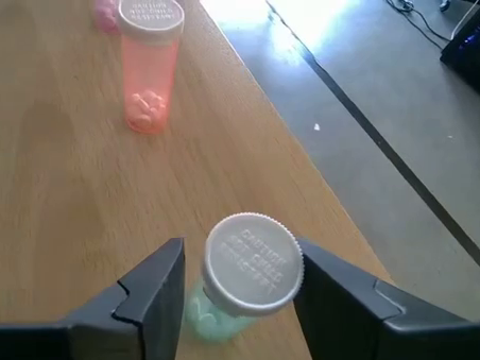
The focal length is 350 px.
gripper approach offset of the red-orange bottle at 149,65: 61 millimeters.
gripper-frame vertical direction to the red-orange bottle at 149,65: Up.
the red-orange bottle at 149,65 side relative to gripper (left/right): Left.
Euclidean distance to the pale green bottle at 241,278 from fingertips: 28 millimeters.
